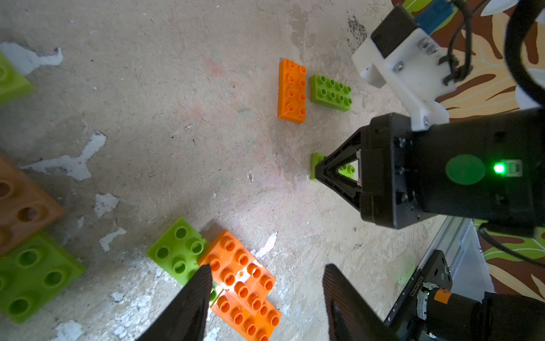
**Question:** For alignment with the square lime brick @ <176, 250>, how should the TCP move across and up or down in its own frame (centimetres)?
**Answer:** 7.0 centimetres to the left, 2.8 centimetres down.

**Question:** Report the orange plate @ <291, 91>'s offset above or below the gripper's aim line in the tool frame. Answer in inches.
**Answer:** 2.5 inches up.

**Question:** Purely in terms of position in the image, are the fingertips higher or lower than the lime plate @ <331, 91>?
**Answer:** Lower.

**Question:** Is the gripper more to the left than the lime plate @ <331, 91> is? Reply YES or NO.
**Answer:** YES.

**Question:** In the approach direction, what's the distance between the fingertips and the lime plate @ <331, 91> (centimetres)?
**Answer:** 20.1 centimetres.

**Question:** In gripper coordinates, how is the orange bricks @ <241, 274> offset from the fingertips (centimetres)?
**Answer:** 2.3 centimetres to the left, 5.5 centimetres down, 4.0 centimetres forward.

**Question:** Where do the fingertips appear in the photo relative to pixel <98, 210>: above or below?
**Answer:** Below.

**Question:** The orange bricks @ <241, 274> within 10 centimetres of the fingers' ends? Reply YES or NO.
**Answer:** YES.

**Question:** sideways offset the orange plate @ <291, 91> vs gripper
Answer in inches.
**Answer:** 0.9 inches to the right.

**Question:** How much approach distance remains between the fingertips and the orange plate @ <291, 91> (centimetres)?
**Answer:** 16.1 centimetres.

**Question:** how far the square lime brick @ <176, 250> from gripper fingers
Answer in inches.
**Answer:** 3.3 inches.

